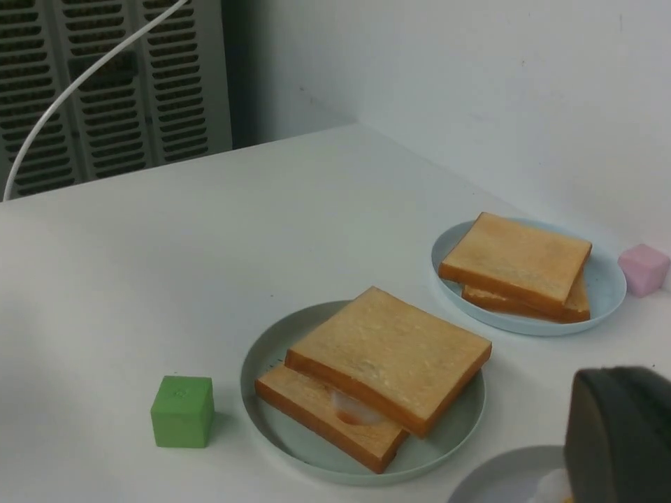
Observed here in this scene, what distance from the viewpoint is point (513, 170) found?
0.737m

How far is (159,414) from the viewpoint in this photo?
0.434m

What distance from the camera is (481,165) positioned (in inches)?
30.66

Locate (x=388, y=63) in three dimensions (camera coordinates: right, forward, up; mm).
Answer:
(73, 874, 258)

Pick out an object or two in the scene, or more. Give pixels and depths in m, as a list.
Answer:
- green cube (183, 411): 0.433 m

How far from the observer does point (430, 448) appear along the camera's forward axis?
0.443 meters

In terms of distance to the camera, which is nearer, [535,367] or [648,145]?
[535,367]

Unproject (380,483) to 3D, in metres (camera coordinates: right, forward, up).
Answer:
(0.030, 0.417, -0.154)

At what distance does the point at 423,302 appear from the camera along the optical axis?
59.4cm

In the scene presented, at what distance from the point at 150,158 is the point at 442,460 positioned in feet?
3.072

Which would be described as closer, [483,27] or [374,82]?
[483,27]

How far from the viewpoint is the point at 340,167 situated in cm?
84.7

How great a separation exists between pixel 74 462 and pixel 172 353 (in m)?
0.120

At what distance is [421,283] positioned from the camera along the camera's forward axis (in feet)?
2.032

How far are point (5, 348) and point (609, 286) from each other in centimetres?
53.5

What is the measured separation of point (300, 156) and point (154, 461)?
52.3 cm

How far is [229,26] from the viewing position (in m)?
1.256

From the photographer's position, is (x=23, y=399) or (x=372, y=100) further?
(x=372, y=100)
